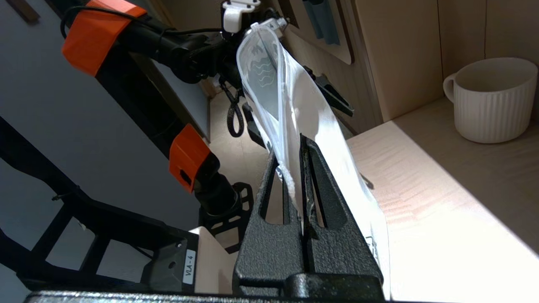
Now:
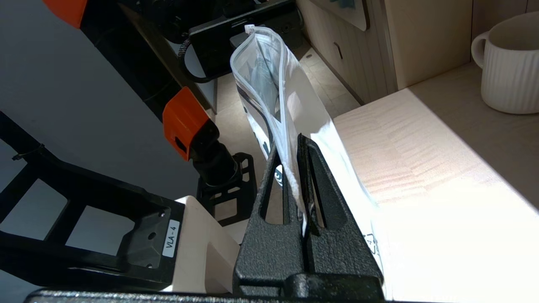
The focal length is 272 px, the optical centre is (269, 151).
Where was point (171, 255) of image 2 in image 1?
[190, 282]
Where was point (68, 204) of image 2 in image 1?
[96, 239]
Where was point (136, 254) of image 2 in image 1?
[159, 282]
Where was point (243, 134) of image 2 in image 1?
[238, 162]
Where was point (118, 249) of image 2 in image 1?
[140, 278]
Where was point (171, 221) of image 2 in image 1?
[188, 251]
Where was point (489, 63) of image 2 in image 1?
[458, 100]
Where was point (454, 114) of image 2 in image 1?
[434, 144]
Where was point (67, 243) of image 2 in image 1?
[97, 272]
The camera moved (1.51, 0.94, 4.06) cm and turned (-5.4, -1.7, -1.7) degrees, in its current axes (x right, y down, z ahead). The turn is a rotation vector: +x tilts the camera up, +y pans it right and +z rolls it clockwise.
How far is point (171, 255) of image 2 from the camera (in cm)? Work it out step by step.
Same point in image 1: (190, 282)
Lens distortion: small
Without the rotation = (190, 282) rotated by (5.4, 1.7, 1.7) degrees = (198, 249)
Parallax in x = 198 - 171 = 27 px
Pixels from centre = 198 - 269 = -71 px
Depth = (focal length * move right - pixels from centre * move ahead) / parallax = (272 * 1.51 - (-71) * 4.06) / 27 = (410.72 - (-288.26)) / 27 = 698.98 / 27 = 25.9 cm
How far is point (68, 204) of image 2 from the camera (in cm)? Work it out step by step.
Same point in image 1: (96, 239)
Lens distortion: small
Without the rotation = (96, 239) rotated by (5.4, 1.7, 1.7) degrees = (109, 205)
Parallax in x = 109 - 68 = 41 px
Pixels from centre = 109 - 269 = -160 px
Depth = (focal length * move right - pixels from centre * move ahead) / parallax = (272 * 1.51 - (-160) * 4.06) / 41 = (410.72 - (-649.6)) / 41 = 1060.32 / 41 = 25.9 cm
